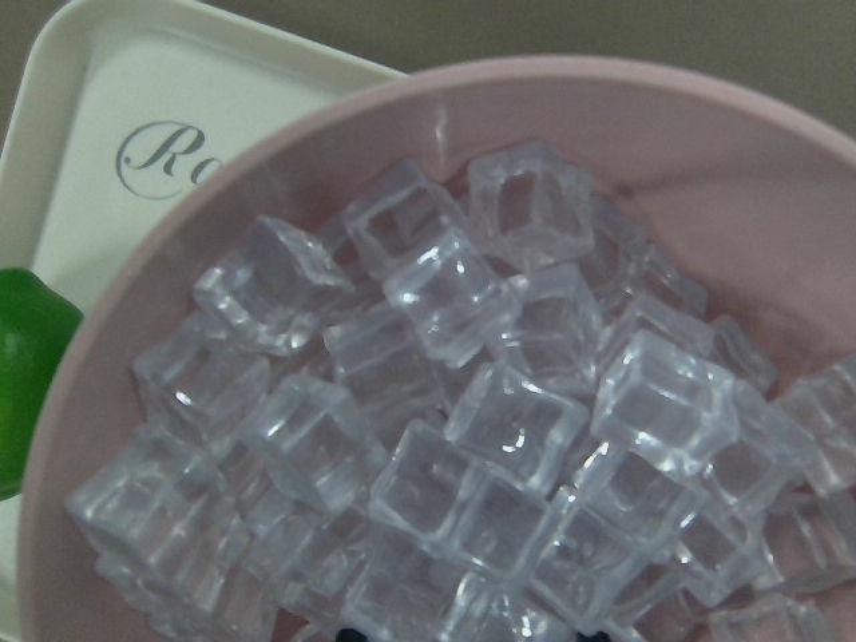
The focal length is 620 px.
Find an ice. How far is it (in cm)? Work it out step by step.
Position in the image: (530, 197)
Opposite edges: (527, 142), (533, 268)
Apparent size = sqrt((533 - 527)^2 + (268 - 142)^2) = 126 px
True size ≈ 2.8 cm
Distance = focal length * true size / apparent size = 620 * 2.8 / 126 = 13.8 cm
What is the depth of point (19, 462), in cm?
17.5
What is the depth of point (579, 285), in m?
0.147
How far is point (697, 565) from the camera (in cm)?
14.6
